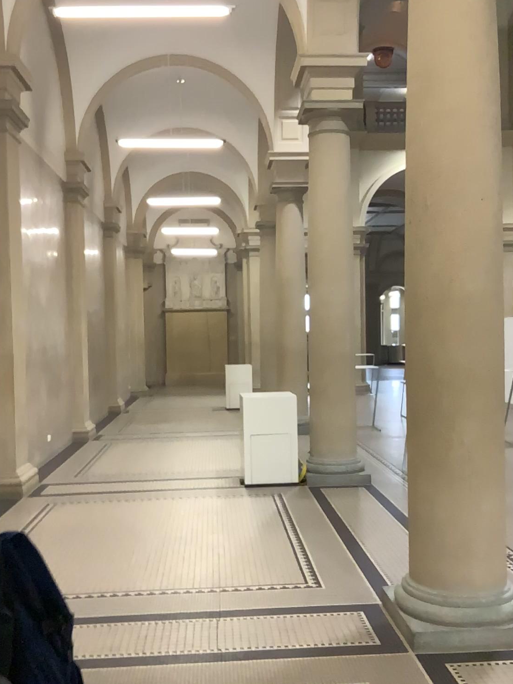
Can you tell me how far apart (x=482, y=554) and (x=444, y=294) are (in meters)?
1.44

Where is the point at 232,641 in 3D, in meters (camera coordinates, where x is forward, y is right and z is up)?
(3.98, -0.13, -1.61)

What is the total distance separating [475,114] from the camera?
4005 mm

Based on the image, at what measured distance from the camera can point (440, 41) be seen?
398cm

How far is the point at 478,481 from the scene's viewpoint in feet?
13.2

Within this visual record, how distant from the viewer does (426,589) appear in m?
4.08

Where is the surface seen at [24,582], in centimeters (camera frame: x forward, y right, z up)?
(133, -42, -43)

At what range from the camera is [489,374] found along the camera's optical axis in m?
3.99

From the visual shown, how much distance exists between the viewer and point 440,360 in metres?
4.05

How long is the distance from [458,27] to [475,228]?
42.5 inches

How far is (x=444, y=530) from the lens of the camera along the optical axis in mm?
4055

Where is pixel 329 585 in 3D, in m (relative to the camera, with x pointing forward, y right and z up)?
(4.75, 0.47, -1.57)

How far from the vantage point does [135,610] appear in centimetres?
445

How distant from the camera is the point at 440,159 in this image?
4.01 metres

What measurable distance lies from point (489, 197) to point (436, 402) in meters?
1.14
